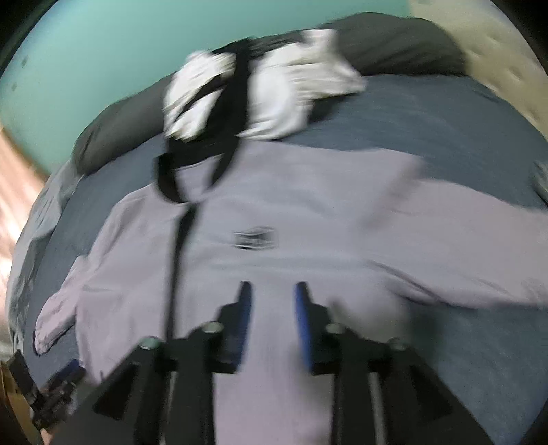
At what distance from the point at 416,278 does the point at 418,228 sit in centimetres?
6.5

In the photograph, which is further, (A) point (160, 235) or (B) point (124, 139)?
(B) point (124, 139)

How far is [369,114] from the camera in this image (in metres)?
0.358

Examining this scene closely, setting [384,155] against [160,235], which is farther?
[160,235]

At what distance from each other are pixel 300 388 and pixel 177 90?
2.296 feet

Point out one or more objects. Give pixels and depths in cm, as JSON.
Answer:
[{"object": "chest logo", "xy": [255, 236], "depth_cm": 24.2}, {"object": "jacket", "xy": [308, 212], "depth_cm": 23.0}]

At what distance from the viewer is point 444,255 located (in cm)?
16.7

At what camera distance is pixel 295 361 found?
16.1 centimetres

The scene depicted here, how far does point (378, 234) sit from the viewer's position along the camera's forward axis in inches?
7.96

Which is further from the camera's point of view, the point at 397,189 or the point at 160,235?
the point at 160,235

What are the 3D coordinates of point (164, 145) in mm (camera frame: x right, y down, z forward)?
(-332, -274, 540)

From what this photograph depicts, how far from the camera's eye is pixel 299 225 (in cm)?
22.4

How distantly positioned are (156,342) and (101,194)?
2.436 feet

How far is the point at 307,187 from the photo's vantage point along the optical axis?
25.7cm

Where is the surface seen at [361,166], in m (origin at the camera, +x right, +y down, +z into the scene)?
(0.117, -0.092, 0.254)

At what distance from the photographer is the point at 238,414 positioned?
0.476ft

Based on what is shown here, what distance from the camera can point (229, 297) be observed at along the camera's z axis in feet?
0.682

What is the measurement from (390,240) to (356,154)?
0.139 m
